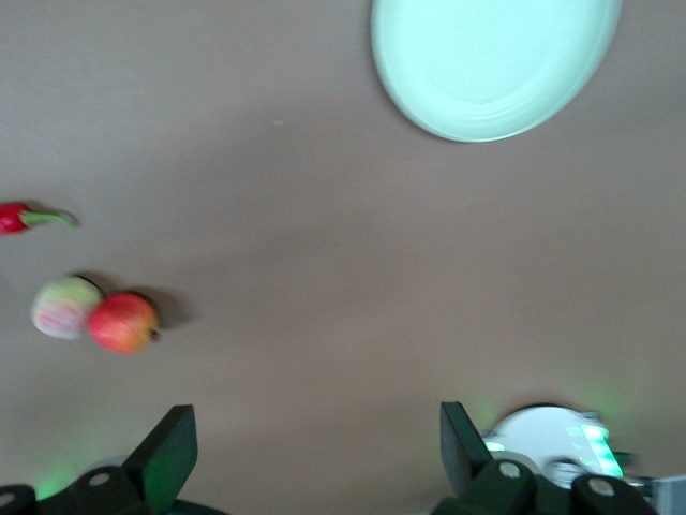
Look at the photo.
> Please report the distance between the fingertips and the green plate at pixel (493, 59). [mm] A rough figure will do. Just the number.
406
